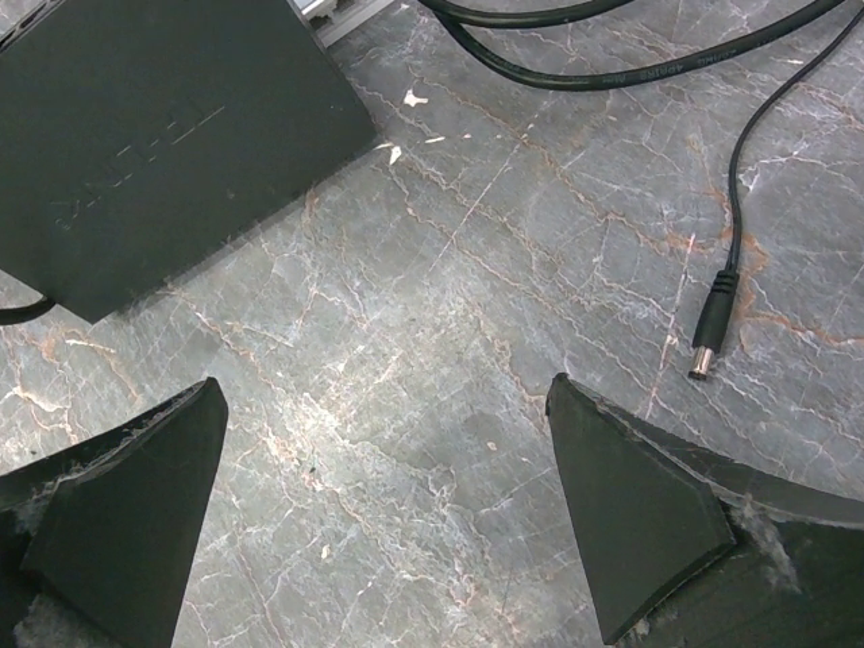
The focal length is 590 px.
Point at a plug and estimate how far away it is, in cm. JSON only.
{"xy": [714, 320], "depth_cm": 18.1}
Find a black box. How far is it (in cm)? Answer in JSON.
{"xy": [153, 115], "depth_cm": 20.9}
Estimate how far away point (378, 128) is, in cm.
24.6
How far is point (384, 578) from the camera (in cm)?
20.8
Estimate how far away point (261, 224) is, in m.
0.258
